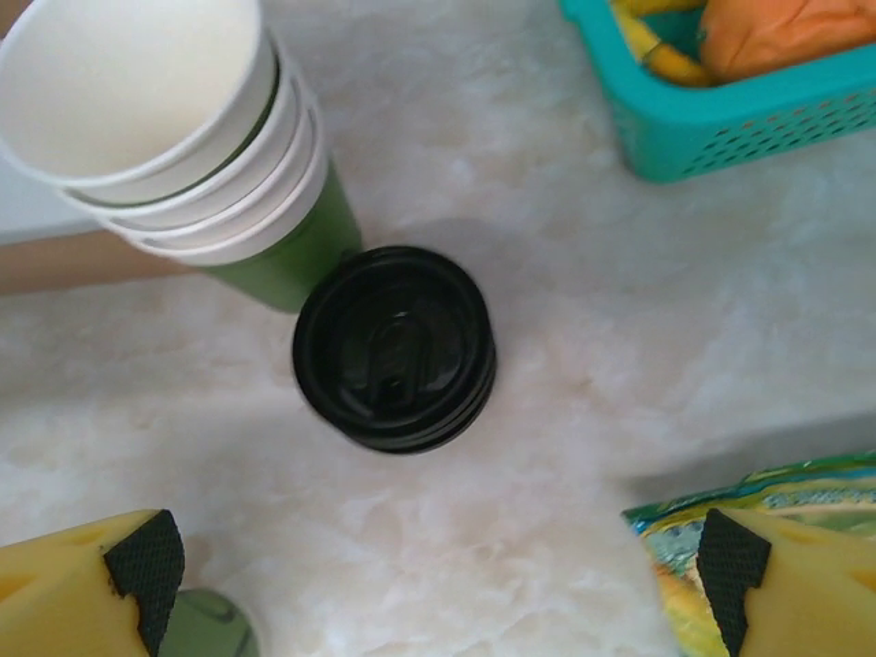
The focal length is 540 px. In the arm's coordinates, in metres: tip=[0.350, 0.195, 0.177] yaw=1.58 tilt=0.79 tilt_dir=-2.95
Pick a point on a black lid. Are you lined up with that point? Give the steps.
Black lid: at (393, 349)
Going straight down, the gripper lands at: (504, 524)
Error right in the picture: about -0.046 m
Error up in the picture: about 0.079 m
Picture right, in the arm's axes = (cos(yaw), sin(yaw)) = (cos(1.58), sin(1.58)) = (-0.009, 1.000)
Picture up, in the arm's axes = (-sin(yaw), cos(yaw)) = (-1.000, -0.009)
Move = error right * picture right + error up * picture up = -0.046 * (-0.009, 1.000) + 0.079 * (-1.000, -0.009) = (-0.079, -0.047) m
Goal = tip + move = (0.350, 0.195) + (-0.079, -0.047) = (0.271, 0.148) m
Length of the move = sqrt((-0.079)^2 + (-0.047)^2) = 0.092 m
Lined up (within 0.02 m)? 0.092 >= 0.02, so no
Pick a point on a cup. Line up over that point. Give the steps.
Cup: at (129, 99)
Going straight down, the gripper lands at: (504, 524)
Error right in the picture: about -0.126 m
Error up in the picture: about 0.154 m
Picture right, in the arm's axes = (cos(yaw), sin(yaw)) = (cos(1.58), sin(1.58)) = (-0.009, 1.000)
Picture up, in the arm's axes = (-sin(yaw), cos(yaw)) = (-1.000, -0.009)
Move = error right * picture right + error up * picture up = -0.126 * (-0.009, 1.000) + 0.154 * (-1.000, -0.009) = (-0.153, -0.127) m
Goal = tip + move = (0.350, 0.195) + (-0.153, -0.127) = (0.197, 0.068) m
Length of the move = sqrt((-0.153)^2 + (-0.127)^2) = 0.199 m
Lined up before the move (within 0.02 m)? 0.199 >= 0.02, so no
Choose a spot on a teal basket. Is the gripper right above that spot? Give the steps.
Teal basket: at (728, 115)
Going straight down, the gripper lands at: (504, 524)
Error right in the picture: about 0.088 m
Error up in the picture: about 0.130 m
Picture right, in the arm's axes = (cos(yaw), sin(yaw)) = (cos(1.58), sin(1.58)) = (-0.009, 1.000)
Picture up, in the arm's axes = (-sin(yaw), cos(yaw)) = (-1.000, -0.009)
Move = error right * picture right + error up * picture up = 0.088 * (-0.009, 1.000) + 0.130 * (-1.000, -0.009) = (-0.131, 0.087) m
Goal = tip + move = (0.350, 0.195) + (-0.131, 0.087) = (0.219, 0.282) m
Length of the move = sqrt((-0.131)^2 + 0.087^2) = 0.157 m
Lined up (within 0.02 m)? 0.157 >= 0.02, so no
